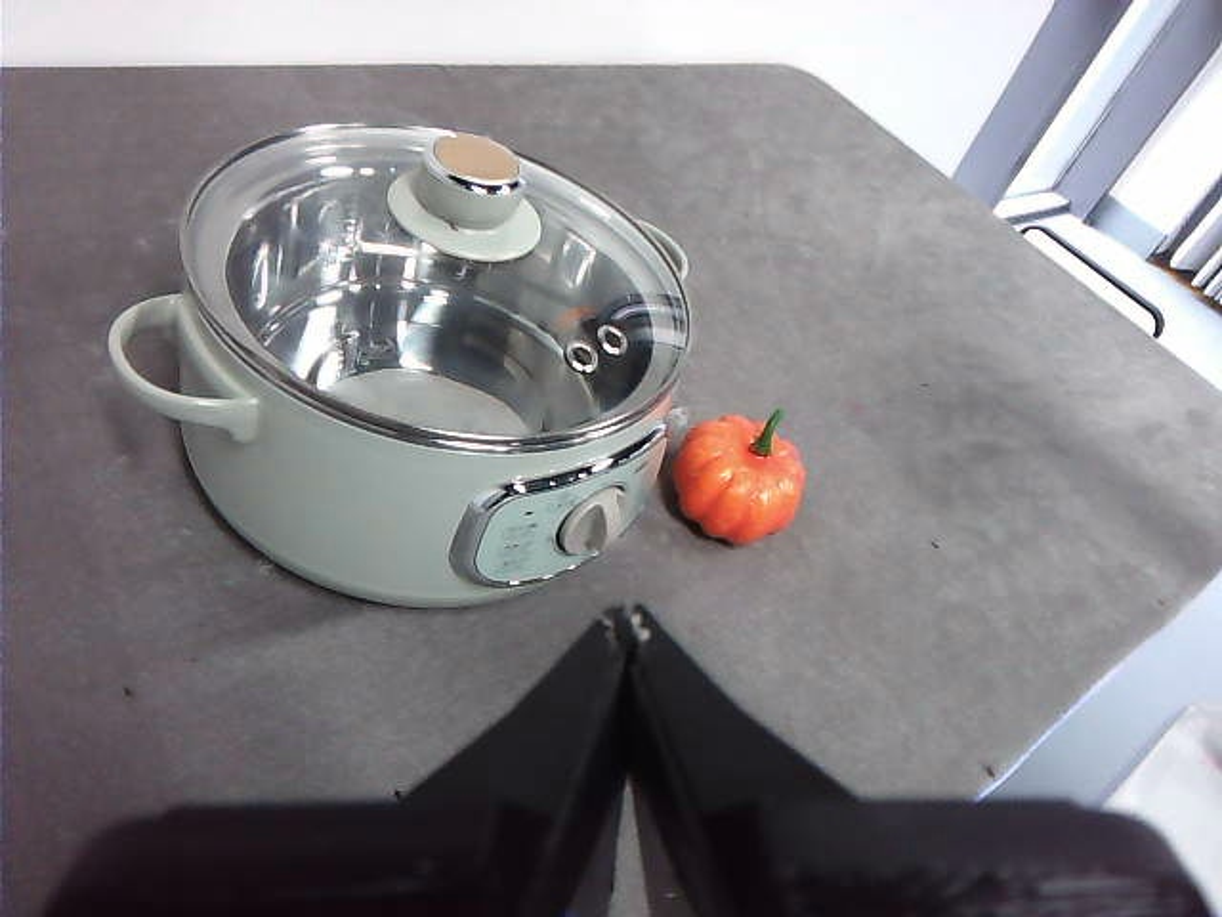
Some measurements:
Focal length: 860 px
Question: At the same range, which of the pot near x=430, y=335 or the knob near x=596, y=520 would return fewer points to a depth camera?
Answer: the knob

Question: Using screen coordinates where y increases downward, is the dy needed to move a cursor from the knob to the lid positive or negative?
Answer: negative

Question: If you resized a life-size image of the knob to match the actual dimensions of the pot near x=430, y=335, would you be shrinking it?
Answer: no

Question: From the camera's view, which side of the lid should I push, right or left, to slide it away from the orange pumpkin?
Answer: right

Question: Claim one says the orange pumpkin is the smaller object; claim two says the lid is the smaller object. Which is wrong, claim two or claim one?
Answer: claim two

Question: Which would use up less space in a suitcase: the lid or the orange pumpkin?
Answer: the orange pumpkin

